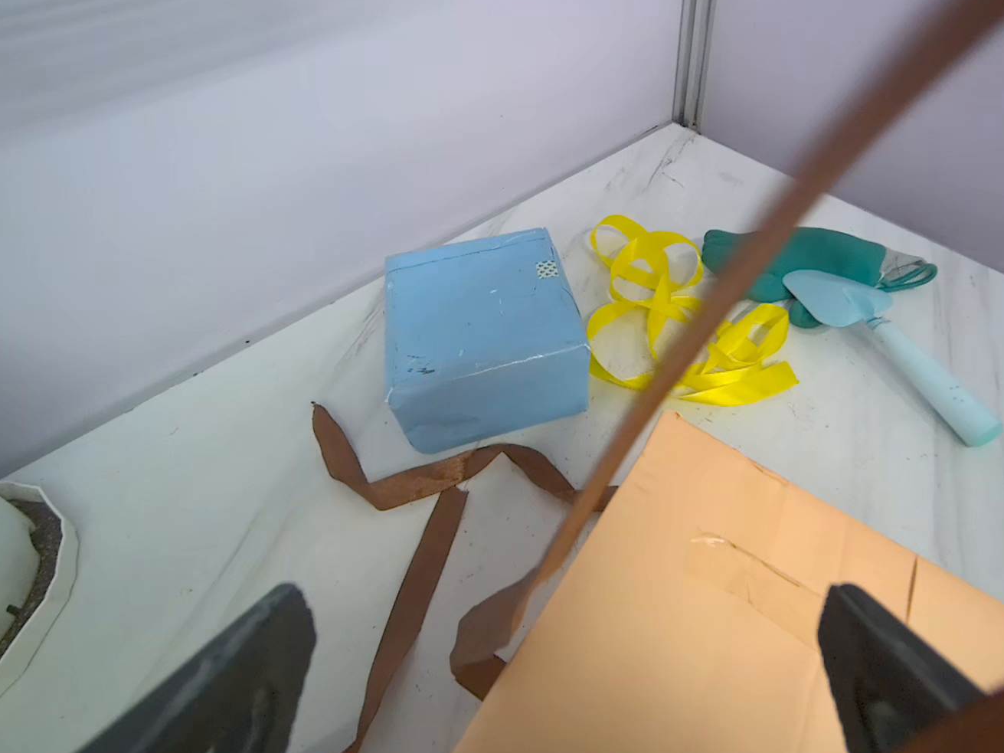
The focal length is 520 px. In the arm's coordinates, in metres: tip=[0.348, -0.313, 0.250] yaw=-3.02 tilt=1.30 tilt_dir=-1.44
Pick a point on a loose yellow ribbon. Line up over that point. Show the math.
Loose yellow ribbon: pixel (652, 299)
Spot straight below the gripper: (589, 740)
Gap right in the picture: about 0.063 m
Gap up in the picture: about 0.326 m
Picture right, in the arm's axes = (cos(yaw), sin(yaw)) = (cos(-3.02), sin(-3.02)) = (-0.993, -0.121)
Picture up, in the arm's axes = (-sin(yaw), cos(yaw)) = (0.121, -0.993)
Move = gap right * picture right + gap up * picture up = 0.063 * (-0.993, -0.121) + 0.326 * (0.121, -0.993) = (-0.023, -0.331) m
Target = tip + move = (0.348, -0.313) + (-0.023, -0.331) = (0.325, -0.644) m
Distance to move = sqrt((-0.023)^2 + (-0.331)^2) = 0.332 m
Lined up before moving (within 0.02 m)? 0.332 >= 0.02, so no
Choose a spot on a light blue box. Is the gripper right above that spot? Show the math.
Light blue box: pixel (486, 338)
Spot straight below the gripper: (589, 740)
Gap right in the picture: about -0.066 m
Gap up in the picture: about 0.217 m
Picture right, in the arm's axes = (cos(yaw), sin(yaw)) = (cos(-3.02), sin(-3.02)) = (-0.993, -0.121)
Picture up, in the arm's axes = (-sin(yaw), cos(yaw)) = (0.121, -0.993)
Move = gap right * picture right + gap up * picture up = -0.066 * (-0.993, -0.121) + 0.217 * (0.121, -0.993) = (0.092, -0.207) m
Target = tip + move = (0.348, -0.313) + (0.092, -0.207) = (0.440, -0.520) m
Distance to move = sqrt(0.092^2 + (-0.207)^2) = 0.227 m
Lined up (within 0.02 m)? 0.227 >= 0.02, so no
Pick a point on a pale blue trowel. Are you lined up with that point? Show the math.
Pale blue trowel: pixel (907, 354)
Spot straight below the gripper: (589, 740)
Gap right in the picture: about 0.250 m
Gap up in the picture: about 0.241 m
Picture right, in the arm's axes = (cos(yaw), sin(yaw)) = (cos(-3.02), sin(-3.02)) = (-0.993, -0.121)
Picture up, in the arm's axes = (-sin(yaw), cos(yaw)) = (0.121, -0.993)
Move = gap right * picture right + gap up * picture up = 0.250 * (-0.993, -0.121) + 0.241 * (0.121, -0.993) = (-0.219, -0.270) m
Target = tip + move = (0.348, -0.313) + (-0.219, -0.270) = (0.129, -0.583) m
Distance to move = sqrt((-0.219)^2 + (-0.270)^2) = 0.348 m
Lined up (within 0.02 m)? 0.348 >= 0.02, so no
